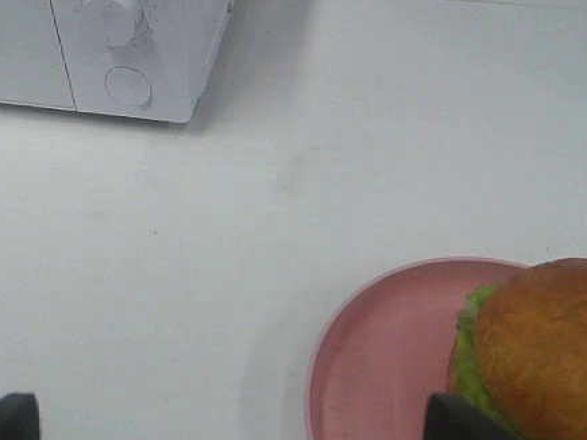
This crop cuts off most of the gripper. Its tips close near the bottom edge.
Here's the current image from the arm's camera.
For the burger, what's the left/right correction for the gripper? I need it in cm. 13.1 right
What's the remaining forward stroke to the burger? I need it in cm. 12.2
